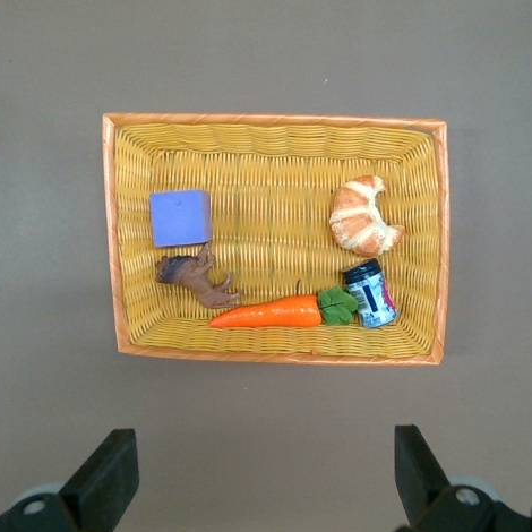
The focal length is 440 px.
In this image, how far are the gripper's fingertips from the small can at 370,292? Answer in a sentence. -> Right now, the small can at 370,292 is 37 centimeters from the gripper tips.
In this image, how far are the gripper's fingertips from the carrot at 268,314? Answer in a sentence. -> Right now, the carrot at 268,314 is 39 centimeters from the gripper tips.
In this image, how far are the gripper's fingertips from the brown toy animal at 196,277? Answer in a sentence. -> Right now, the brown toy animal at 196,277 is 40 centimeters from the gripper tips.
In this image, how far are the gripper's fingertips from the yellow basket at 271,134? Answer in a sentence. -> Right now, the yellow basket at 271,134 is 41 centimeters from the gripper tips.
In this image, how far are the gripper's fingertips from the purple cube at 181,216? Answer in a sentence. -> Right now, the purple cube at 181,216 is 38 centimeters from the gripper tips.
In this image, how far are the gripper's fingertips from the croissant at 363,214? Answer in a sentence. -> Right now, the croissant at 363,214 is 39 centimeters from the gripper tips.
